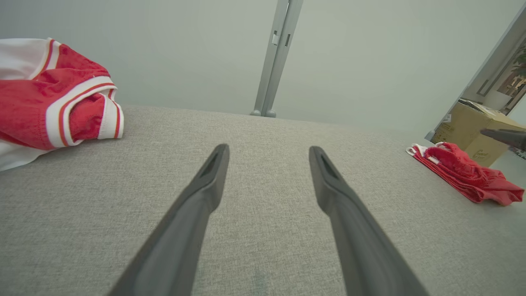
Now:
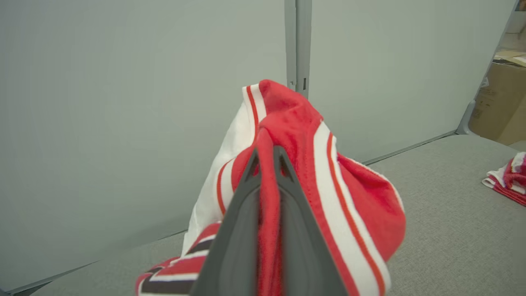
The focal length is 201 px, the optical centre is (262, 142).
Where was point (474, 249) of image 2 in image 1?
[374, 175]
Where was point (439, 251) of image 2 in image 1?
[343, 165]
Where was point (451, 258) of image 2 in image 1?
[350, 171]
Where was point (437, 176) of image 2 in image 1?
[370, 135]
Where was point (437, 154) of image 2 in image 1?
[379, 127]
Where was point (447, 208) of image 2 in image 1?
[366, 150]
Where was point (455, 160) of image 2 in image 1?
[391, 135]
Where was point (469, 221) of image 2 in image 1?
[380, 162]
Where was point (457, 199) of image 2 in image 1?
[379, 150]
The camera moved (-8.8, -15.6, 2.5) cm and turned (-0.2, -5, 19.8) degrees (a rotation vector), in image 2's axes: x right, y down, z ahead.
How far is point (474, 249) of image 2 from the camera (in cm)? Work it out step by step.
Match in image 1: (374, 175)
Lens distortion: too large to triangulate
Estimated depth ≈ 24.5 cm
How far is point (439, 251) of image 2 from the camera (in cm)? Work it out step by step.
Match in image 1: (343, 165)
Lens distortion: too large to triangulate
Estimated depth ≈ 24.9 cm
